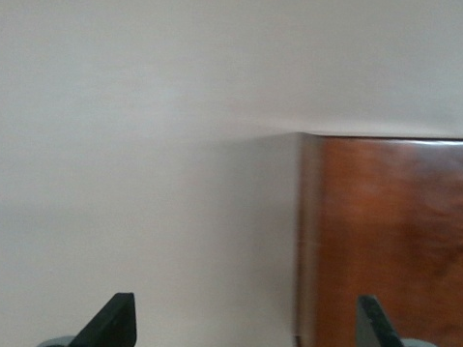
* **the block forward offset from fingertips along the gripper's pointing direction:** 23.0 centimetres
